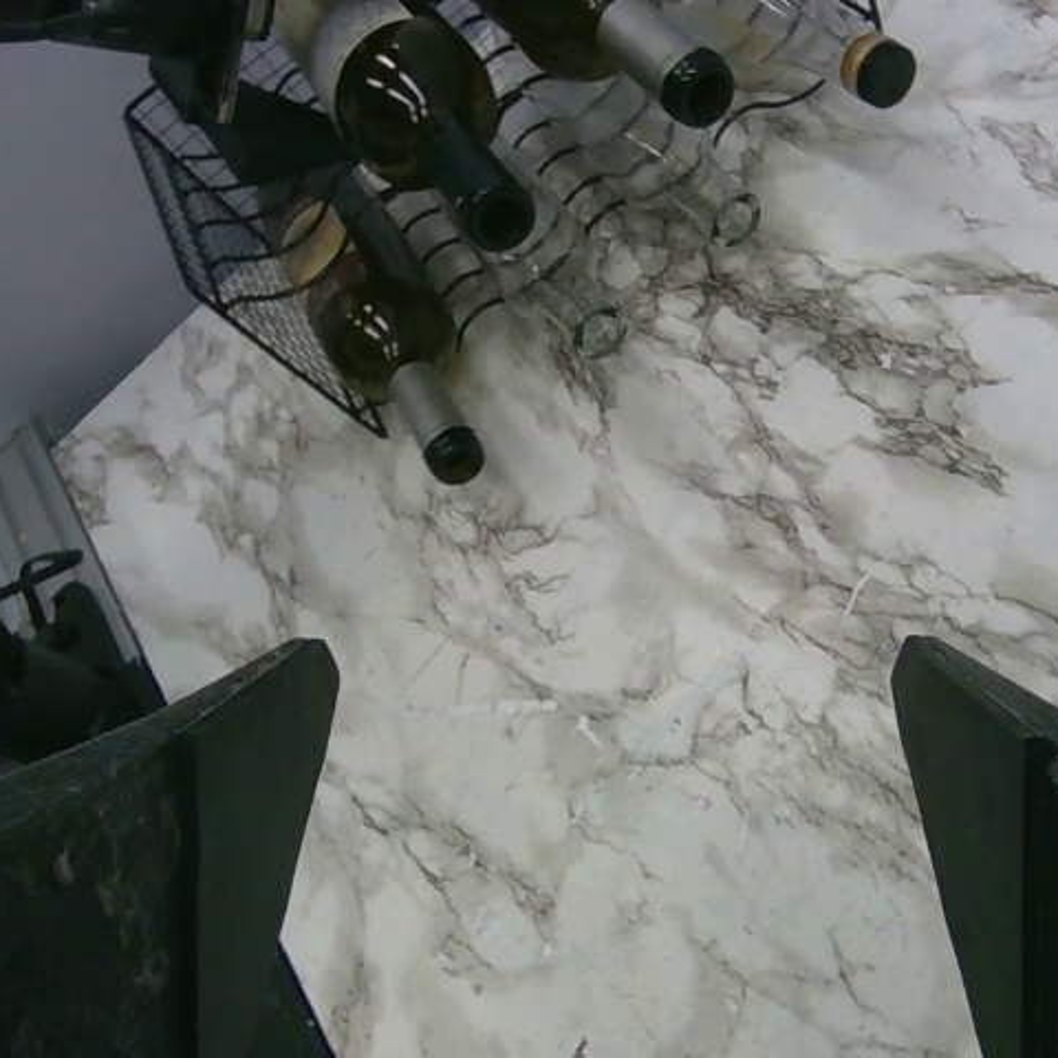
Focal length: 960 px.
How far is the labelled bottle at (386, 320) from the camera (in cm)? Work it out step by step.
Real size: about 6.7 cm
Endpoints: (330, 355), (435, 291)
Size in pixels = sqrt((435 - 330)^2 + (355 - 291)^2) = 123 px
Distance = focal length * real size / size in pixels = 960 * 6.7 / 123 = 52.3 cm
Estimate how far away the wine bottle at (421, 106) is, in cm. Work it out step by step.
Real size: about 7.0 cm
Endpoints: (355, 150), (484, 66)
Size in pixels = sqrt((484 - 355)^2 + (150 - 66)^2) = 154 px
Distance = focal length * real size / size in pixels = 960 * 7.0 / 154 = 43.6 cm
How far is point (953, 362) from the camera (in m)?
0.44
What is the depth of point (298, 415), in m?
0.61
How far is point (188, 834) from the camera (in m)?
0.10
